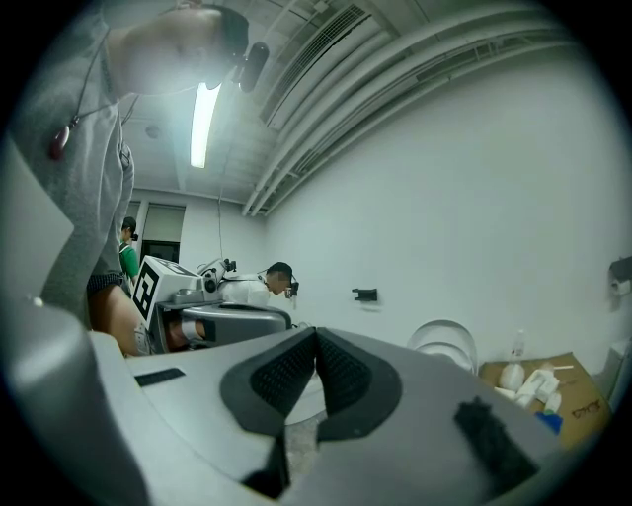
From the viewpoint of this photo, the raised lid at (x=444, y=344) is 0.48m away.
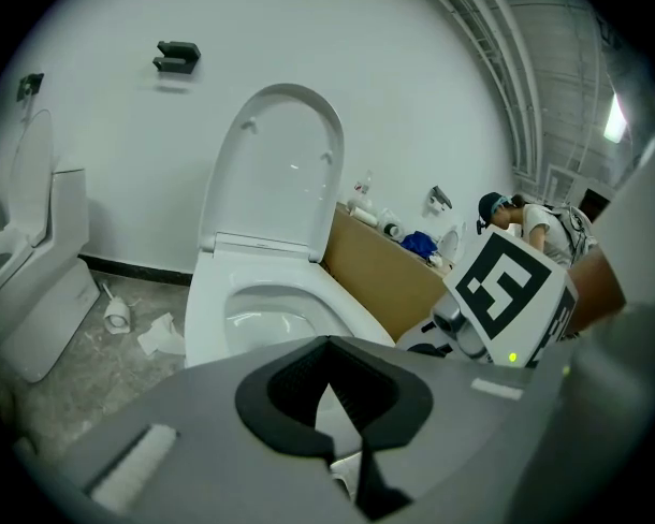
From the viewpoint of this photo, the lid at (x=274, y=169) is 0.42m away.
